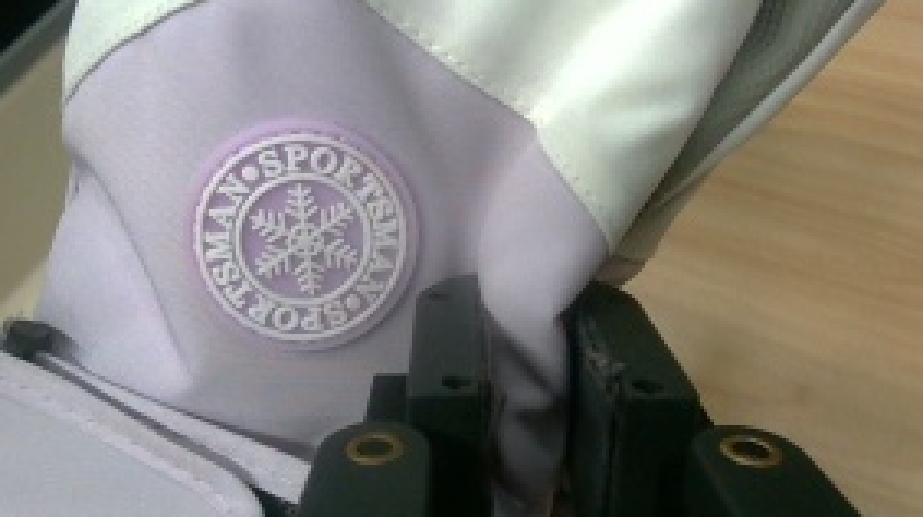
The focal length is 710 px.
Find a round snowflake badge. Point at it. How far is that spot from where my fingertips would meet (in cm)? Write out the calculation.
Where the fingertips would meet: at (506, 348), depth ≈ 11.2 cm
Round snowflake badge: at (309, 237), depth ≈ 8.9 cm
Ahead = object depth - fingertip depth = 8.9 - 11.2 = -2.3 cm
Right of the fingertips ≈ -2.6 cm
Down from the fingertips ≈ -1.5 cm
Total distance = √(ahead² + right² + down²) = √((-2.3)² + (-2.6)² + (-1.5)²) = 3.8 cm
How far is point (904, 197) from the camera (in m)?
0.268
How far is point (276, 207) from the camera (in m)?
0.088
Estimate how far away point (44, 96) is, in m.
0.365
